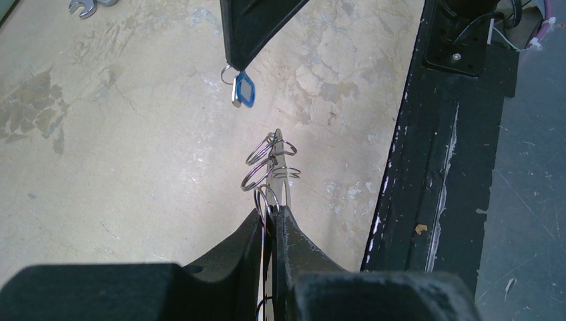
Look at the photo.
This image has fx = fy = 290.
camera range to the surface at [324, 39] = 37 cm
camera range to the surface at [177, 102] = 35 cm
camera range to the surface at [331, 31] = 37 cm
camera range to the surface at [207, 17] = 38 cm
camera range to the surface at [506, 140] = 33 cm
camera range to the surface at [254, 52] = 19 cm
